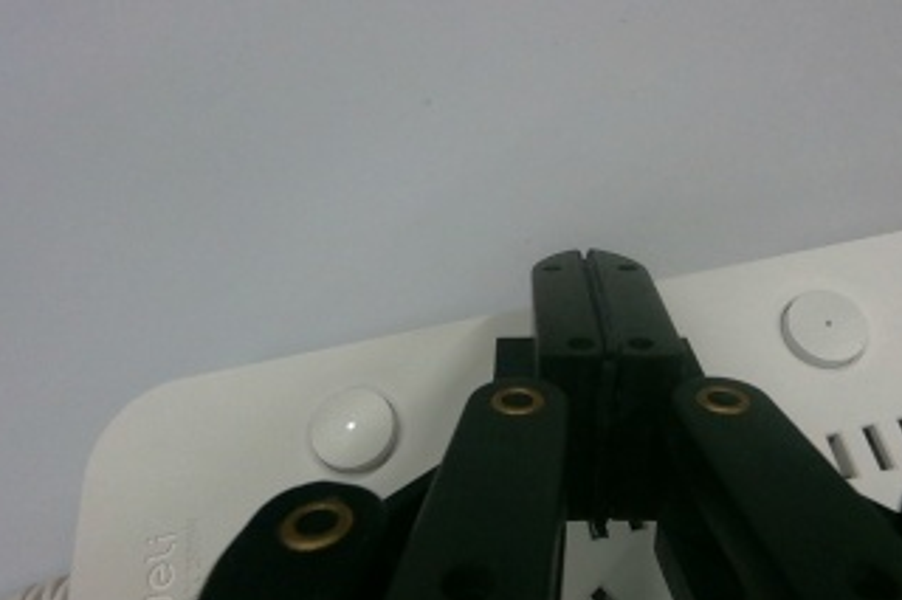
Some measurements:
- Would you mind estimating how wide the round white button at (824, 325) is? Measure in mm. Just the number.
= 15
